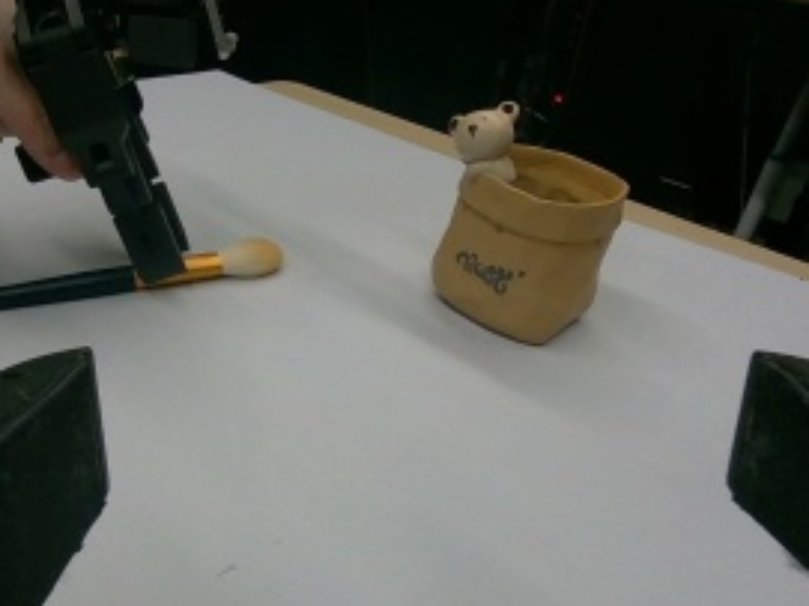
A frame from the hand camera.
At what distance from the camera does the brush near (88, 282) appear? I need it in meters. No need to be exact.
0.32 meters

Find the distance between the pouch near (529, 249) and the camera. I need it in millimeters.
297 millimeters

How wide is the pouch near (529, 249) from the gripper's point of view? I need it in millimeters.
73 millimeters

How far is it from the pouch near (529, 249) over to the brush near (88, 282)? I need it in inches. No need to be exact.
9 inches

